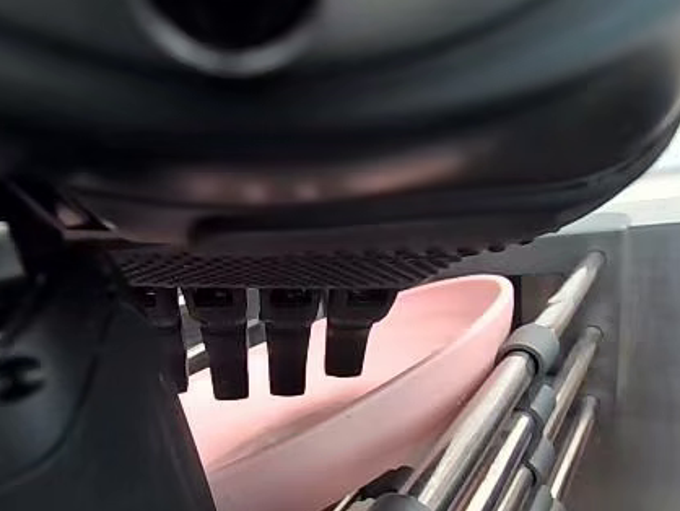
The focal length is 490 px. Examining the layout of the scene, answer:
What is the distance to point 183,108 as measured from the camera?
5.1cm

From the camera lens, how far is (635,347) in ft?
0.810

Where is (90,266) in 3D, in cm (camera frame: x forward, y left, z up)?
(6.0, 3.2, -0.1)

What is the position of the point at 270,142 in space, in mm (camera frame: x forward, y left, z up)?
(55, 8, 12)

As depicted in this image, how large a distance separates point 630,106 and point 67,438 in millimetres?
73

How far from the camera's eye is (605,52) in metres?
0.056

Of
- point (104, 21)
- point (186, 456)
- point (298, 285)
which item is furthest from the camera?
point (298, 285)

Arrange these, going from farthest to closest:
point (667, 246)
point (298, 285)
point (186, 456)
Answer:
point (667, 246), point (298, 285), point (186, 456)

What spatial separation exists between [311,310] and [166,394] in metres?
0.070

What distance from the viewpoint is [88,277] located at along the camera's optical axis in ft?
0.194

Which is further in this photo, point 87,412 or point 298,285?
point 298,285

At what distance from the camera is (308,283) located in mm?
94

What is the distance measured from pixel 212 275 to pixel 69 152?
0.038m

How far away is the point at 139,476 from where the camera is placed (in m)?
0.057

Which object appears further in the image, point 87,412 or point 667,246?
point 667,246

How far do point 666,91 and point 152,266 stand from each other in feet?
0.236

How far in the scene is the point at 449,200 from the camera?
66 millimetres

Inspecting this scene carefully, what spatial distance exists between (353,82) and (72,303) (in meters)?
0.041

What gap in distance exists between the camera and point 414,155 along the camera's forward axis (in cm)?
6.0

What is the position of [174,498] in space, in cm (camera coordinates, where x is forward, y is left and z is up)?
(6.2, 2.3, -3.4)

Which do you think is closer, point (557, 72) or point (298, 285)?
point (557, 72)

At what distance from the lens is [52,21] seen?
4.5 centimetres

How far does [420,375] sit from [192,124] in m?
0.093
